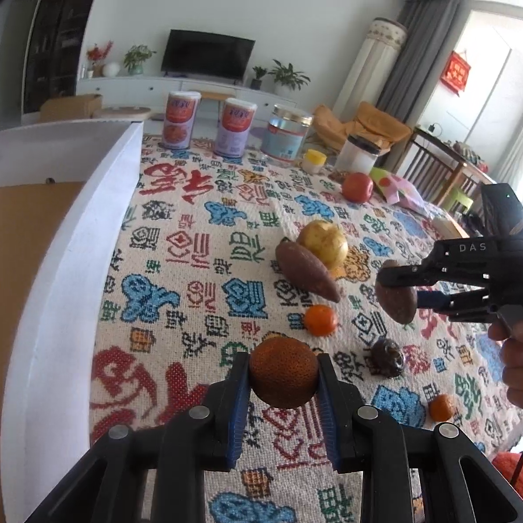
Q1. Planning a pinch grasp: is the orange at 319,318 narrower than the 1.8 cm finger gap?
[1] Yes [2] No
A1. [2] No

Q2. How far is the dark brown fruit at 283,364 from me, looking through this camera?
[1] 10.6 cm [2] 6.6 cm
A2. [1] 10.6 cm

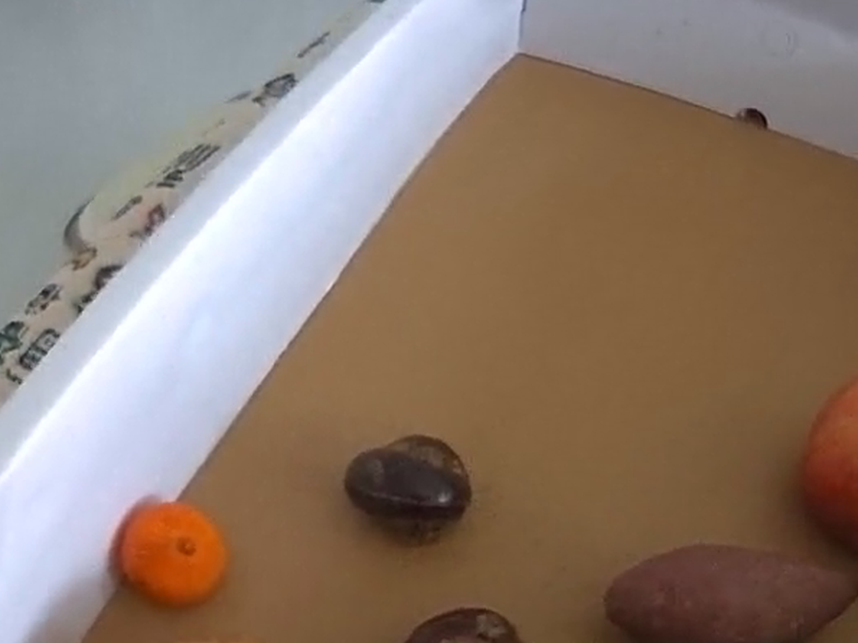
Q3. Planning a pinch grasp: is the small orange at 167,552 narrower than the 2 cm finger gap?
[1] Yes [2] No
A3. [2] No

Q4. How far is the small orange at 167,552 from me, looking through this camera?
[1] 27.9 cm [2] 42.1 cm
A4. [1] 27.9 cm

